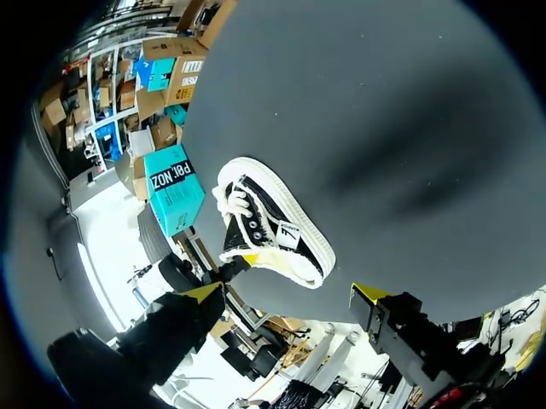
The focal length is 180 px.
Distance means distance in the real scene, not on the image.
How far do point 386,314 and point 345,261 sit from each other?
214mm

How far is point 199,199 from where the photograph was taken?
509 millimetres

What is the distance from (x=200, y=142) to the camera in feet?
1.356

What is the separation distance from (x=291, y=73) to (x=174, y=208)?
449 millimetres

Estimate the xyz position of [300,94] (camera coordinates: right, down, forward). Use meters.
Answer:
(0.020, -0.160, 0.192)

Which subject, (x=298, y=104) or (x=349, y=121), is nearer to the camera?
(x=349, y=121)

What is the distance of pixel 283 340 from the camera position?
2022mm

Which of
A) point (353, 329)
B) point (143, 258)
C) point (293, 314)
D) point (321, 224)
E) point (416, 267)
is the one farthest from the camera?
point (143, 258)

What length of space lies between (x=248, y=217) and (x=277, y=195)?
0.056 metres

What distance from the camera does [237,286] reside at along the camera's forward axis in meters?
0.729

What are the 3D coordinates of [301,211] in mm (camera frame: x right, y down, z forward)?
(26, -9, 280)

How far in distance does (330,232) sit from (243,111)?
25.2 cm

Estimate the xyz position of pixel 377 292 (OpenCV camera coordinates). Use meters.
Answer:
(0.050, 0.041, 0.081)

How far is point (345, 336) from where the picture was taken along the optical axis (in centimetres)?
172.9

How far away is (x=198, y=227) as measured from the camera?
0.733 metres

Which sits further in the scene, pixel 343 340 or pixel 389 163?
pixel 343 340

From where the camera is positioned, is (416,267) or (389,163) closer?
(389,163)

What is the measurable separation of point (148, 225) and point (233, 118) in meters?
3.102

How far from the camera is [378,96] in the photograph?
5.39 inches

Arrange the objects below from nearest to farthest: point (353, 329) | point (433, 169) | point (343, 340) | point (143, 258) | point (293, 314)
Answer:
point (433, 169) → point (293, 314) → point (353, 329) → point (343, 340) → point (143, 258)

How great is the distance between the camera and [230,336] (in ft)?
8.161

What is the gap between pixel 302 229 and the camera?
265 mm

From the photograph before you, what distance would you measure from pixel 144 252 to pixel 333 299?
3195 millimetres
